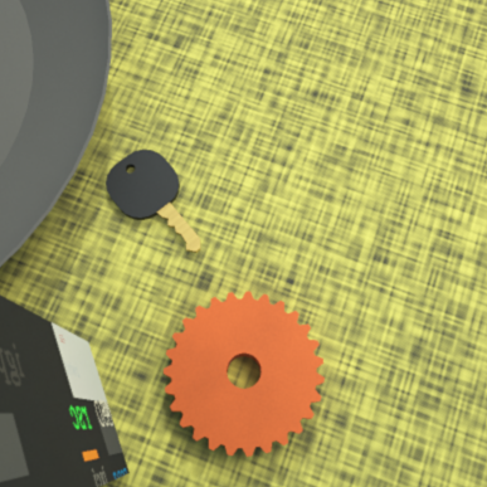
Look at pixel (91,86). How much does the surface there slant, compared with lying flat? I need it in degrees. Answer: 34 degrees
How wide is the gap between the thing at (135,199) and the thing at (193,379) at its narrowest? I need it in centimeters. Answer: 2 cm
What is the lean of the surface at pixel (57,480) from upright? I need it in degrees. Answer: 0 degrees
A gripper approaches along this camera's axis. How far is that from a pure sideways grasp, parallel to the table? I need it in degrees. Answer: 74 degrees
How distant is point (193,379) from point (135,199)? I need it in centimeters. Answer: 8 cm
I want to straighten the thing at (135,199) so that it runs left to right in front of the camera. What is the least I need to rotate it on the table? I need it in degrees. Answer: 50 degrees
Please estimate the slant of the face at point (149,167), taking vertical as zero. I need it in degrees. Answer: 90 degrees
